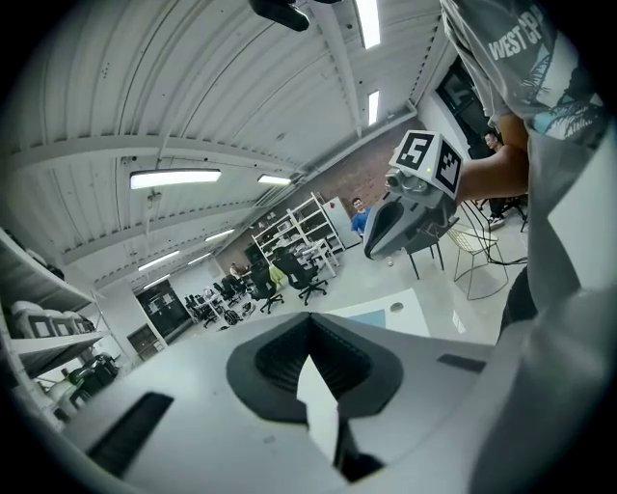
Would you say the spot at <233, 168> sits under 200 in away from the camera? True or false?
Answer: True
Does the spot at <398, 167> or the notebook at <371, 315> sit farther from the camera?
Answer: the notebook at <371, 315>
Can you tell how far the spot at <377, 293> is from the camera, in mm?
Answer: Depth: 1828 mm.
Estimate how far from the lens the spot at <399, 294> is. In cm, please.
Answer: The depth is 58.7 cm.
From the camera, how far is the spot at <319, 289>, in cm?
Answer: Roughly 269.5 cm.
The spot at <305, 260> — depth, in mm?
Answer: Depth: 3209 mm.
